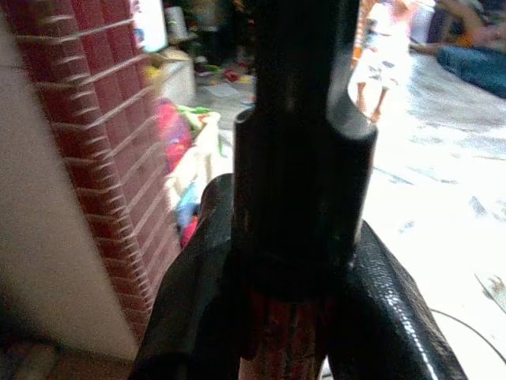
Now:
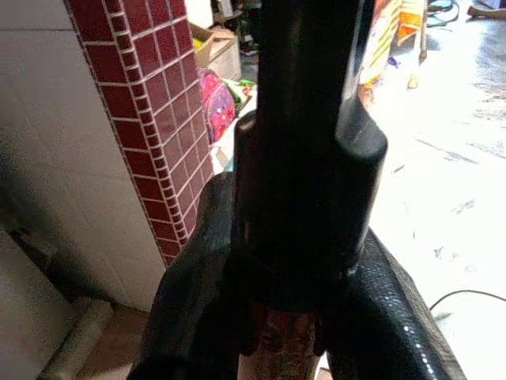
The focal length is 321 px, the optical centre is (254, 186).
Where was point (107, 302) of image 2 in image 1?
[50, 347]
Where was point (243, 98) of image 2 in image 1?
[198, 125]
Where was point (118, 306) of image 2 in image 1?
[64, 351]
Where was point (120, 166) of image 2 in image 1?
[74, 206]
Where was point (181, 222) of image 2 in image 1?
[138, 261]
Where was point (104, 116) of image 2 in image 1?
[57, 157]
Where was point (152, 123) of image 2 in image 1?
[111, 165]
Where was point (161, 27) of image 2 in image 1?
[120, 70]
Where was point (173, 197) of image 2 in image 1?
[131, 236]
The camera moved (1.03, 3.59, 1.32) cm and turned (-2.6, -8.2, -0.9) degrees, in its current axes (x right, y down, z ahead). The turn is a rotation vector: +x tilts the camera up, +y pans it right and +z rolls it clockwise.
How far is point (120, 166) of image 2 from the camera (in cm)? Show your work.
Same point in image 1: (74, 206)
Lens distortion: small
Without the rotation = (74, 206) rotated by (2.6, 8.2, 0.9) degrees = (130, 188)
Shift in y = 188 - 166 = 22 px
Pixels from centre = 188 - 186 = 2 px
Depth = (focal length * move down - pixels from centre * move ahead) / shift = (321 * 3.59 - 2 * 1.32) / 22 = (1152.39 - 2.64) / 22 = 1149.75 / 22 = 52.3 cm
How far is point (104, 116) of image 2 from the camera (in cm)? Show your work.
Same point in image 1: (57, 157)
Lens distortion: small
Without the rotation = (57, 157) rotated by (2.6, 8.2, 0.9) degrees = (115, 142)
Shift in y = 142 - 116 = 26 px
Pixels from centre = 142 - 186 = -44 px
Depth = (focal length * move down - pixels from centre * move ahead) / shift = (321 * 3.59 - (-44) * 1.32) / 26 = (1152.39 - (-58.08)) / 26 = 1210.47 / 26 = 46.6 cm
